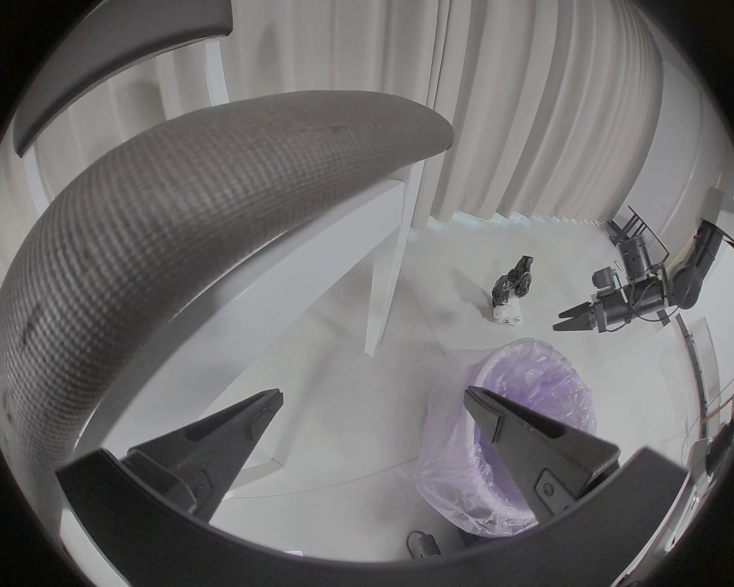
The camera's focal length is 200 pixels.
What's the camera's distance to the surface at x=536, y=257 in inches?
29
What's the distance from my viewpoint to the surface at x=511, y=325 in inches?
20
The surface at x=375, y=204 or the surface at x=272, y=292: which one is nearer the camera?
surface at x=272, y=292
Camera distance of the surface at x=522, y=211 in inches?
35
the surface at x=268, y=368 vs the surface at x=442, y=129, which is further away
surface at x=268, y=368
